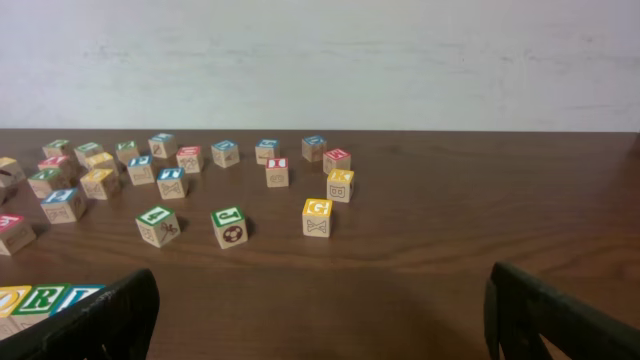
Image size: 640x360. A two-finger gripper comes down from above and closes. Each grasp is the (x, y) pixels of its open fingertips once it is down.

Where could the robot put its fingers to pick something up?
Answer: [[296, 221], [341, 226]]

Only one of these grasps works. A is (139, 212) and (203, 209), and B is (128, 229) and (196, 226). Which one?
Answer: B

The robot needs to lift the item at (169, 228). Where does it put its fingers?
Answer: [[135, 250], [182, 216]]

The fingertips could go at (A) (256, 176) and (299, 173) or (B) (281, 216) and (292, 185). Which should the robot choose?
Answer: A

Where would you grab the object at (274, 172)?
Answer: [[259, 177], [298, 179]]

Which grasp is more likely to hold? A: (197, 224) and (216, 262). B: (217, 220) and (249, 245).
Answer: B

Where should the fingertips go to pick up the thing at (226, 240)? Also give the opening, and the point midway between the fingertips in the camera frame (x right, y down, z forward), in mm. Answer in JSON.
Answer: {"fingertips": [[206, 240], [254, 225]], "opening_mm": 53, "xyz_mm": [-94, 60, 357]}

